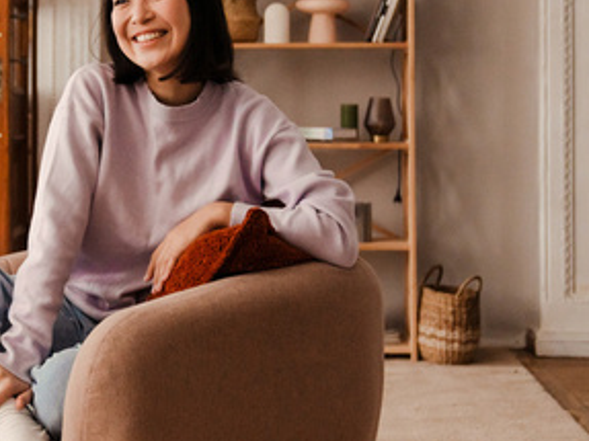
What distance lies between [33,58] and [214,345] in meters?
3.73

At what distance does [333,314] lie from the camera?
70.1 inches

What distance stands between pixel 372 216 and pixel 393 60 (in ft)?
2.08

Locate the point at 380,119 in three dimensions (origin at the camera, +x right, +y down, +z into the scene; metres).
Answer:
(0.32, -0.38, 4.86)

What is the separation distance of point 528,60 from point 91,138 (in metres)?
3.42

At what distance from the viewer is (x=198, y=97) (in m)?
2.04

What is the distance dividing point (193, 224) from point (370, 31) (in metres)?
3.15

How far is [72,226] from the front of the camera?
1.93 meters

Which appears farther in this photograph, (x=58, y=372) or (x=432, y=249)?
(x=432, y=249)

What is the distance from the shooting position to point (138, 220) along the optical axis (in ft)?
6.58

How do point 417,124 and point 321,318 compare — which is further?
point 417,124

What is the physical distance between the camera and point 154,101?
2022mm

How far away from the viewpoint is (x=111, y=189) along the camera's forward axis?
1.99m

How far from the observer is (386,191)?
17.0 feet

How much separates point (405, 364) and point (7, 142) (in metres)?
1.69

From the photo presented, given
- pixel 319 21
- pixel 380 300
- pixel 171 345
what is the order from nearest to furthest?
pixel 171 345
pixel 380 300
pixel 319 21

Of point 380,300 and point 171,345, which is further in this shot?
point 380,300

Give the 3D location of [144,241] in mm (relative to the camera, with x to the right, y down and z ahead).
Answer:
(-239, 33, 2005)

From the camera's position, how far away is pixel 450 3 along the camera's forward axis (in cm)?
512

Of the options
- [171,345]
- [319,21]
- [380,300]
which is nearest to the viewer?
[171,345]

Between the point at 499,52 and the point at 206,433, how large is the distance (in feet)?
12.2

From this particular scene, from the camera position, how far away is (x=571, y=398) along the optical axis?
4099mm

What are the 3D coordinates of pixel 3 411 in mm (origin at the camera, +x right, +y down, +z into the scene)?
(-410, 270, 1741)
